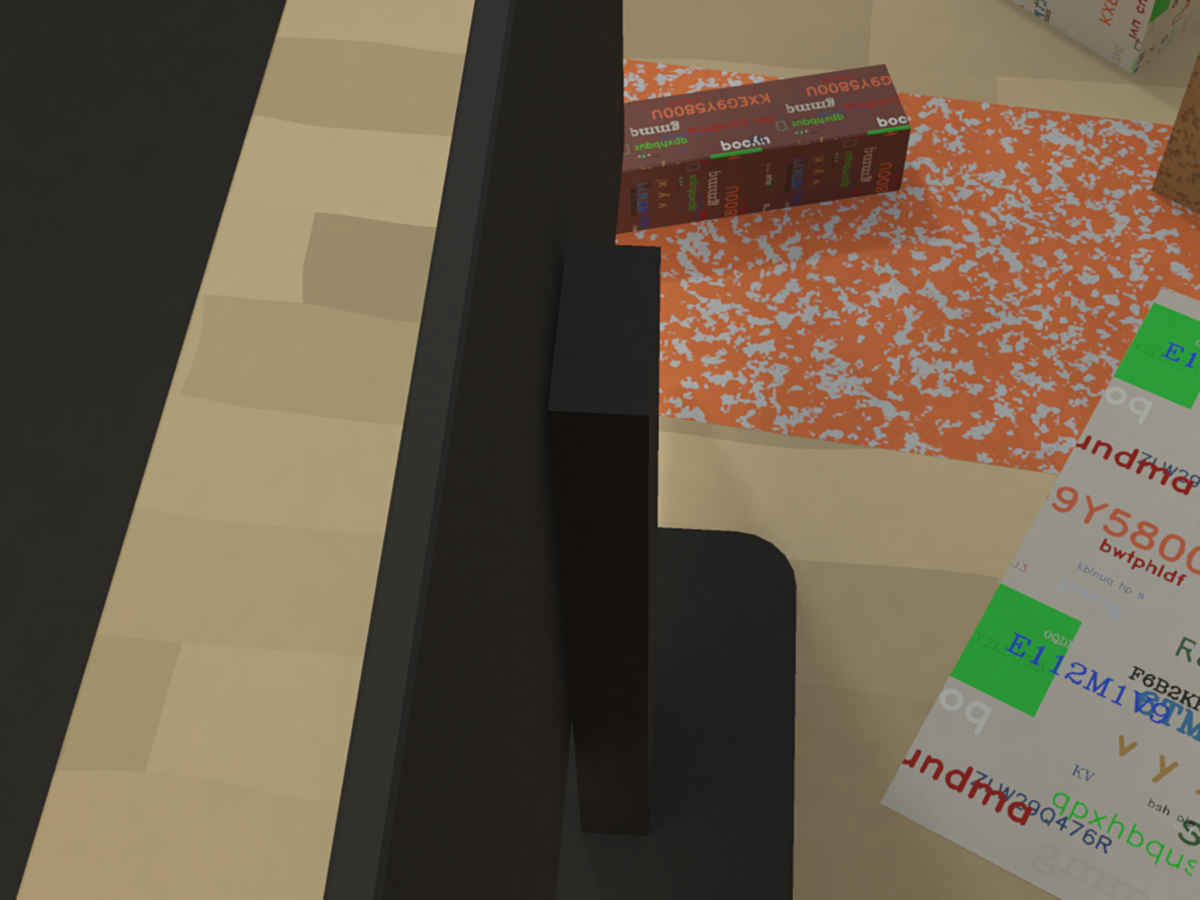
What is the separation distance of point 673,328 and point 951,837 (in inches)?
10.49

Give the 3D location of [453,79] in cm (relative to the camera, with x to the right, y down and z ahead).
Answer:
(-7.5, -19.1, 89.7)

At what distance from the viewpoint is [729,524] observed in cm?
74.0

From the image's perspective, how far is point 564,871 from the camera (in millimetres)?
644

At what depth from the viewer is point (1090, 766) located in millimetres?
674

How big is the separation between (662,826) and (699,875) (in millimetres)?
23

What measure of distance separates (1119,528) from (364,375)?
1.106ft

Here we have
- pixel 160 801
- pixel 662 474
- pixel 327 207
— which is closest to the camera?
pixel 160 801

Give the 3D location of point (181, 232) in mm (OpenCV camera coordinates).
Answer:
(-441, -229, 1835)

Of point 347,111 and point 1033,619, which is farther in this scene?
point 347,111

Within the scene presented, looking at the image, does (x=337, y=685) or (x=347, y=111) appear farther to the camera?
(x=347, y=111)

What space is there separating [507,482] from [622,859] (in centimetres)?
32.0

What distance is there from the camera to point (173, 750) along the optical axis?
2.252 ft

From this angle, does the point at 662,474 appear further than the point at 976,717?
Yes

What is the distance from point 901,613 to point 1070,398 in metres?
0.137

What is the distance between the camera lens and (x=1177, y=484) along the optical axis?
2.448 ft

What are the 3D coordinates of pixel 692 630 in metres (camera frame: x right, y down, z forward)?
(0.037, 0.073, 0.700)

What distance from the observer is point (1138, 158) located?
2.804ft

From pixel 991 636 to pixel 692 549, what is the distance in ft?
0.414

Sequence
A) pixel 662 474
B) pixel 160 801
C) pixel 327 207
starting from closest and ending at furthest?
pixel 160 801, pixel 662 474, pixel 327 207

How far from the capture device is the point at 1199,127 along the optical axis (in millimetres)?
797

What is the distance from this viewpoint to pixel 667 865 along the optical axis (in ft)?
2.116

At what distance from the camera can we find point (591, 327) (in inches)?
17.52
